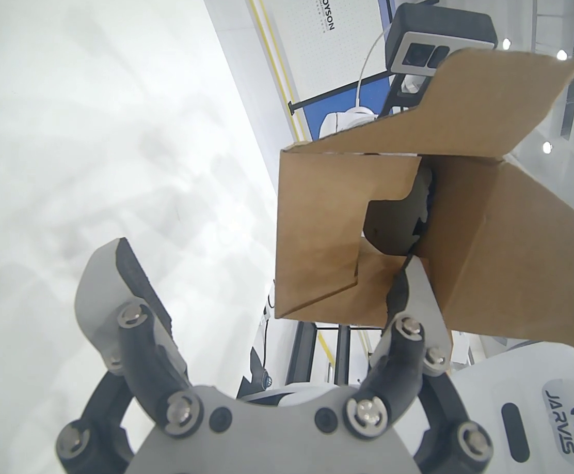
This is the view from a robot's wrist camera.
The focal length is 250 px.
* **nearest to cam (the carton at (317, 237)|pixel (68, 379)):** The carton at (317, 237).
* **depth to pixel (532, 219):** 3.2 inches.
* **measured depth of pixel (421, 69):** 7.1 inches.
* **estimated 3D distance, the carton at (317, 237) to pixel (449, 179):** 2.5 inches.
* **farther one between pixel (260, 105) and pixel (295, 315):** Pixel (260, 105).
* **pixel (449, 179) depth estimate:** 4.3 inches.
